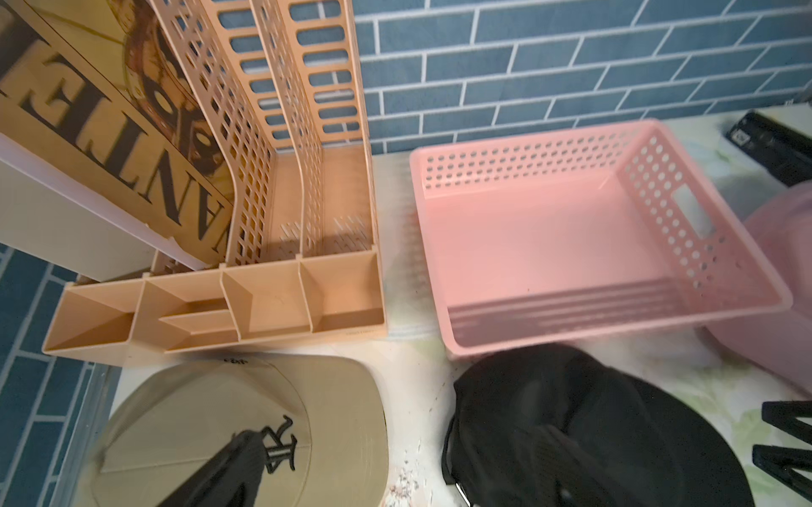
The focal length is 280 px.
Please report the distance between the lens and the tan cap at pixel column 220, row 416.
0.232 m

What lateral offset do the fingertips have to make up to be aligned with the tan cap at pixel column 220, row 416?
Left by 0.144 m

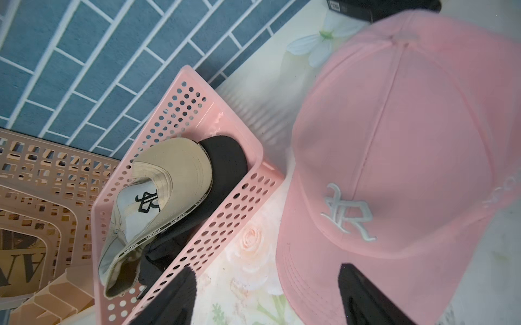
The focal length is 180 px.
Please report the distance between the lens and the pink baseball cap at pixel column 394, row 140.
0.107 m

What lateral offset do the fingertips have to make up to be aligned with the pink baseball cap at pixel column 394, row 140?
Right by 0.076 m

